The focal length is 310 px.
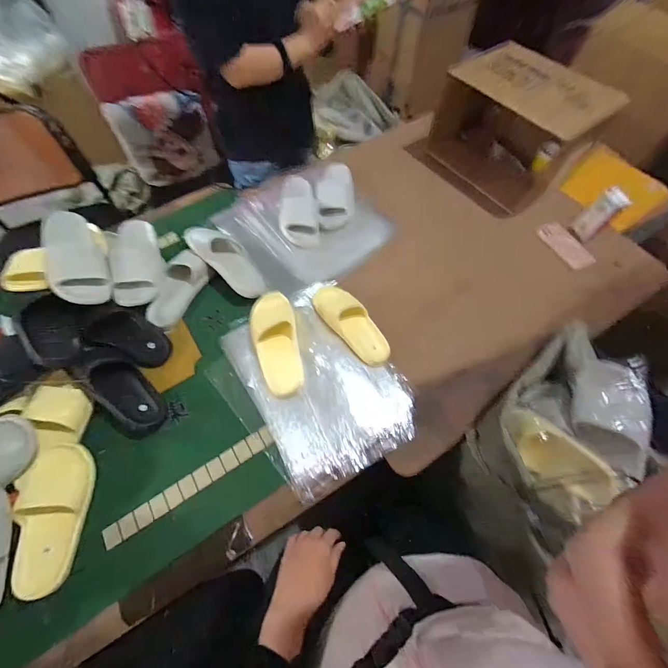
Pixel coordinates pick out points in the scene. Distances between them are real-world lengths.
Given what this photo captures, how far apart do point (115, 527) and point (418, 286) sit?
87.0cm

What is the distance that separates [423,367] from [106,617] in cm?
82.6

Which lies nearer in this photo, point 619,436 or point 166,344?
point 619,436

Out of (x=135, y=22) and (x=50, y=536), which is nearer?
(x=50, y=536)

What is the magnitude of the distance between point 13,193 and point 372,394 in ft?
6.138

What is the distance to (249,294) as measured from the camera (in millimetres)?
767

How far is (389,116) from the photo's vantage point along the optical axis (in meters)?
1.147

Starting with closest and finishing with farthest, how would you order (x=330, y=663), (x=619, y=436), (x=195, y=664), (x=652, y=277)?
(x=330, y=663) < (x=619, y=436) < (x=195, y=664) < (x=652, y=277)

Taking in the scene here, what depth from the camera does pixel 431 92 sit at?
149.9cm

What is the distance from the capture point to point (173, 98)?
115.2 cm

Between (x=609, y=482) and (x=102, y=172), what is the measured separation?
236.4cm

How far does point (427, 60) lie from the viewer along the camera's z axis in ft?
4.855

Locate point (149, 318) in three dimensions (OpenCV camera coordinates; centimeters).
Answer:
(-44.8, -3.7, 75.5)

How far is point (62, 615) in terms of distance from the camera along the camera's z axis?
53.0 cm

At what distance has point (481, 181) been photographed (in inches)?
39.46

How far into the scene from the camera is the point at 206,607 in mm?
726

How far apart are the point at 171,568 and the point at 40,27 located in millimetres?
2137

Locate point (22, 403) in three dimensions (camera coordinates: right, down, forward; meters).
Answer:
(-0.615, 0.138, 0.614)

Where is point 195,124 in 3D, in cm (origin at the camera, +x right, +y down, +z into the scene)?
(-54.1, -82.1, 121.9)

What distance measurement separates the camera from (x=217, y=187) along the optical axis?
3.180 feet

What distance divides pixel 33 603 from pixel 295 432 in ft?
1.705

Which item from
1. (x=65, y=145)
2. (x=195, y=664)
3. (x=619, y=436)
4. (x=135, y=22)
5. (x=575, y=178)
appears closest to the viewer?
(x=619, y=436)

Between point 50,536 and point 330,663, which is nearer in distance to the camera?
point 330,663
